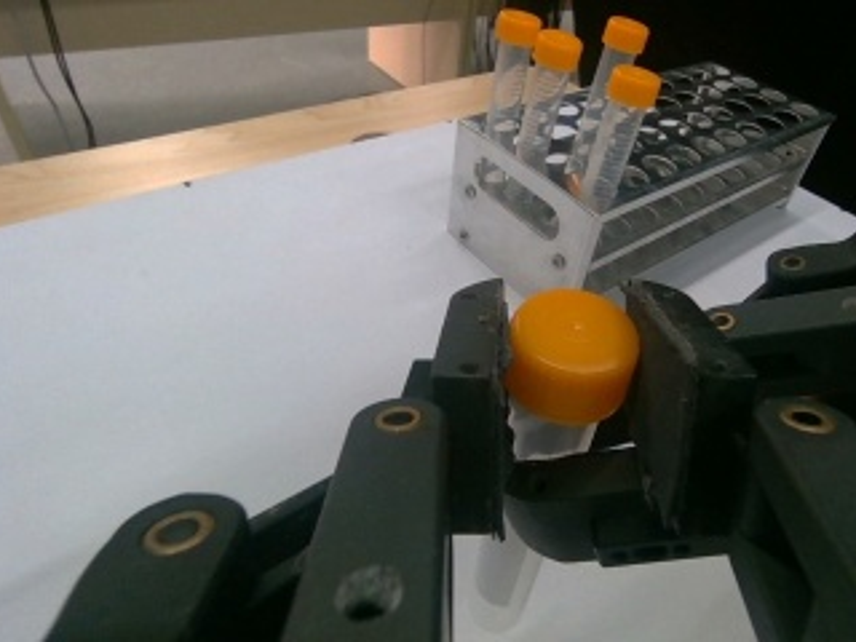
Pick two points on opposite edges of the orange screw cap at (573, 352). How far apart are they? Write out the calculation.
True size ≈ 2.5 cm
Endpoints: (566, 424), (580, 288)
Size in pixels = √((580 - 566)² + (424 - 288)²) = 137 px
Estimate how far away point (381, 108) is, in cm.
50.3
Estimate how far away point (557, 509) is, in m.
0.09
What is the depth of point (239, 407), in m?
0.24
